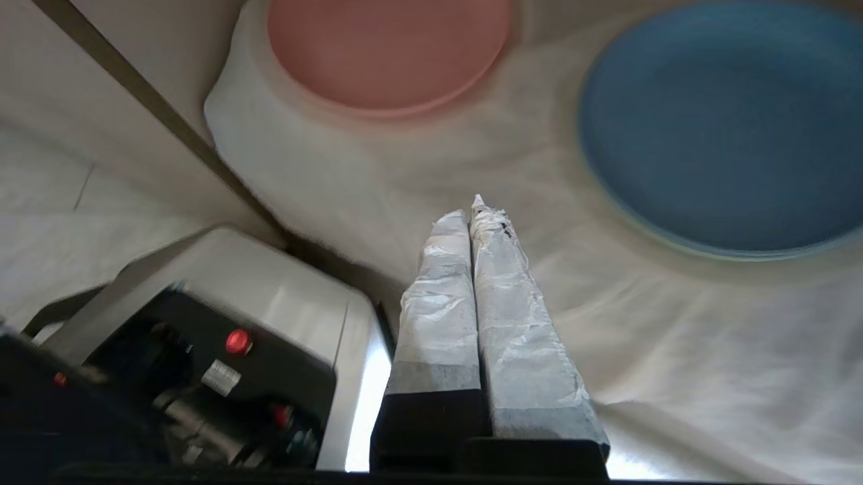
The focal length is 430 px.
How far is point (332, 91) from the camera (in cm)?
35.1
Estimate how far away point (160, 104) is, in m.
0.36
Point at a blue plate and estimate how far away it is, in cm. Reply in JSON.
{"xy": [720, 108], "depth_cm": 29.5}
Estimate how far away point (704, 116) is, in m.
0.30
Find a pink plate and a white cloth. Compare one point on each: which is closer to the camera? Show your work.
Pink plate: pixel (388, 56), depth ≈ 36.3 cm
White cloth: pixel (717, 341), depth ≈ 29.5 cm
Compare the depths: 29.5 < 36.3
Answer: white cloth
